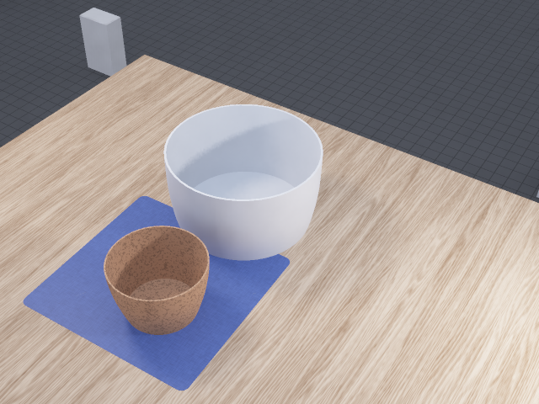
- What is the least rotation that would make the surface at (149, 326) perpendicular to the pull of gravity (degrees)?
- Approximately 75 degrees.
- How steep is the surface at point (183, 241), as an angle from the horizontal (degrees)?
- Approximately 83 degrees.
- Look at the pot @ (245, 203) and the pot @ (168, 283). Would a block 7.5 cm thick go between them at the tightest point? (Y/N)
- N.
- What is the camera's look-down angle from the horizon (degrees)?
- Approximately 41 degrees.
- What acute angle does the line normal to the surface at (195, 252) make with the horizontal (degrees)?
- Approximately 8 degrees.
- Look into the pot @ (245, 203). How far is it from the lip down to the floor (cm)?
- Approximately 13.4 cm.
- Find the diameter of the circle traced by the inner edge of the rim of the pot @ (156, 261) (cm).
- Approximately 14.1 cm.
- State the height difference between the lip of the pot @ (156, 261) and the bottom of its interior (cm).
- Approximately 9.2 cm.
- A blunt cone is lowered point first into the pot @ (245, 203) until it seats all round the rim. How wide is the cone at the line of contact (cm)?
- Approximately 24.2 cm.
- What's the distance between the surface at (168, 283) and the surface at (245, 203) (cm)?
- Approximately 17.9 cm.
